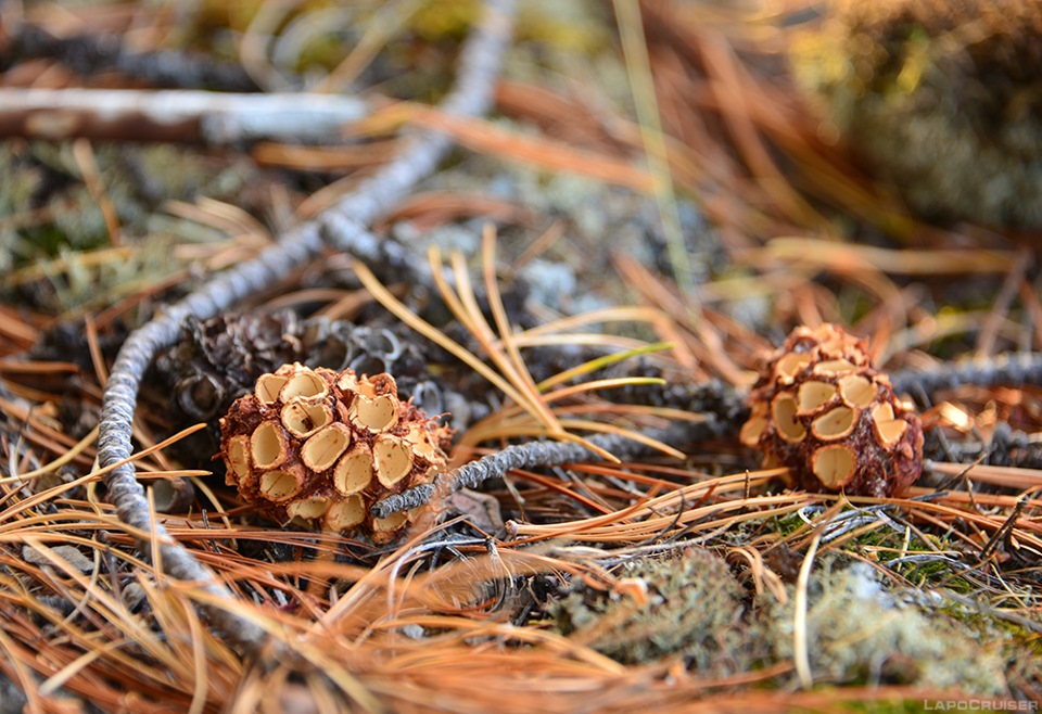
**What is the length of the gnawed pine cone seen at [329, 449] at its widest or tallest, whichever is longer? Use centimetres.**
I'd say 4.3 cm.

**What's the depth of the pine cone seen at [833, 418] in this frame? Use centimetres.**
Around 25.6 cm.

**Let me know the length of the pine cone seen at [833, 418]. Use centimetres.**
Somewhere around 4.0 cm.

